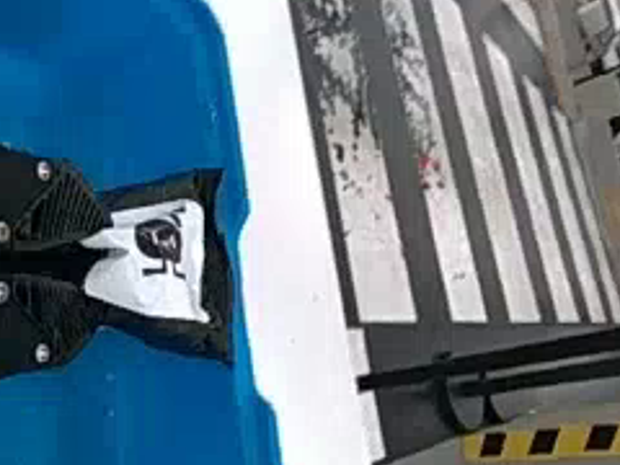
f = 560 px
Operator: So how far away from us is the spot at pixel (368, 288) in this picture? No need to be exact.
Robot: Approx. 2.0 m
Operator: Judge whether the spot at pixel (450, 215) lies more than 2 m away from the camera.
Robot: Yes
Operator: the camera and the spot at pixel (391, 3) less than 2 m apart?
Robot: No
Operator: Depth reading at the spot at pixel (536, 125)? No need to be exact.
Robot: Approx. 5.0 m
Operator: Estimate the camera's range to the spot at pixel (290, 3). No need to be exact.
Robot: Approx. 2.1 m
